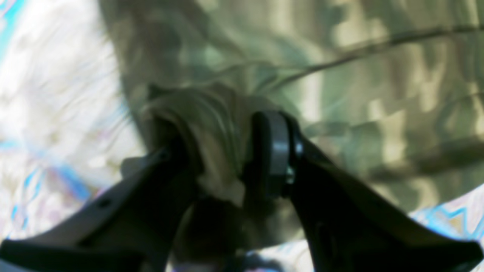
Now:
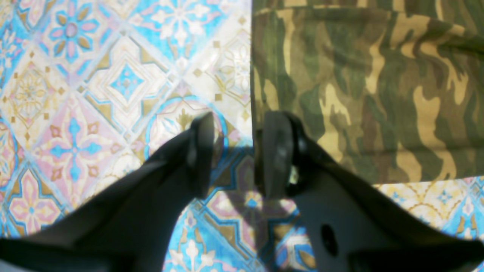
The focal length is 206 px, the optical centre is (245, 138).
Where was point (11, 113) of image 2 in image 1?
out of view
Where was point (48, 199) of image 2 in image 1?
out of view
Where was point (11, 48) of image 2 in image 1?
out of view
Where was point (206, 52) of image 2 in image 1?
[13, 51]
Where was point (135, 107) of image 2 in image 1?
out of view
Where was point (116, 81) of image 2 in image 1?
out of view
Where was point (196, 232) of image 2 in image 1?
out of view
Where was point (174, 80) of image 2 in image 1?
out of view
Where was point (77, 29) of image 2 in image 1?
out of view
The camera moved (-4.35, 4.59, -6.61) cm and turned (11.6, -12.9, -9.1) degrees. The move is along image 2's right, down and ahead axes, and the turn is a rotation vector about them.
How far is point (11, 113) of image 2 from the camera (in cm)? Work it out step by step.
Same point in image 1: out of view, so can't triangulate
Depth by eye ≈ 21.5 cm
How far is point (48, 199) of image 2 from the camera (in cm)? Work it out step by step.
Same point in image 1: out of view, so can't triangulate
Depth by eye ≈ 21.2 cm
